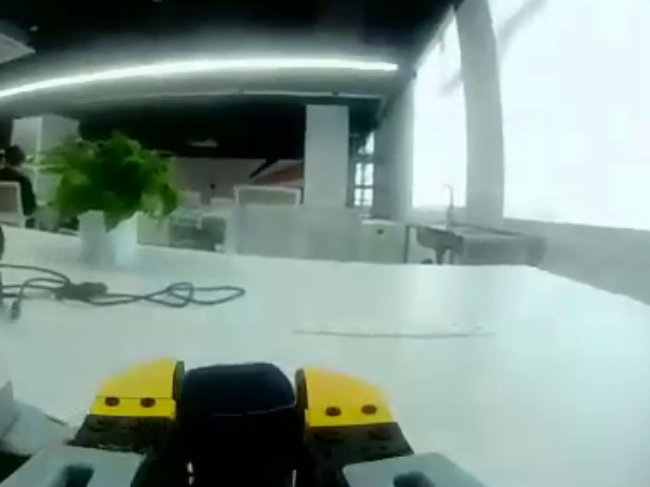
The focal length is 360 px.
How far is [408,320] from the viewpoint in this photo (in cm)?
57.6

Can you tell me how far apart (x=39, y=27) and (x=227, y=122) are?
2945 millimetres

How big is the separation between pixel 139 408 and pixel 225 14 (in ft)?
11.56

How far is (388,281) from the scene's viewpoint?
2.917 ft

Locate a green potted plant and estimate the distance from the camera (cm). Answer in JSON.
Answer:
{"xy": [109, 186], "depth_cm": 67.1}

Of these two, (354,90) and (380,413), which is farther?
(354,90)

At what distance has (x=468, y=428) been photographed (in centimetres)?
26.3

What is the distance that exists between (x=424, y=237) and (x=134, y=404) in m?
2.48

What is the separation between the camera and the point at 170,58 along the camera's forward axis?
3.41 meters

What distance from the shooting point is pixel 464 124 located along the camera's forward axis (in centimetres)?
268.9

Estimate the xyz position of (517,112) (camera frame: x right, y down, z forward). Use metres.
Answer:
(1.204, -0.729, 1.848)

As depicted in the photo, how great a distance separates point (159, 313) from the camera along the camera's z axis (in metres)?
0.49

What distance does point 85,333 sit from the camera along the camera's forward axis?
1.185ft

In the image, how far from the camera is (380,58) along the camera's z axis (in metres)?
3.87

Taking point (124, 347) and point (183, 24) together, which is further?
point (183, 24)

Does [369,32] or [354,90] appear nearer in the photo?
[369,32]

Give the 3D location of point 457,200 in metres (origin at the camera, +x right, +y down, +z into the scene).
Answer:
(1.118, -0.326, 2.835)

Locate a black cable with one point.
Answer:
(90, 290)

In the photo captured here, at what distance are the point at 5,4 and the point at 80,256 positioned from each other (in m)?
3.12
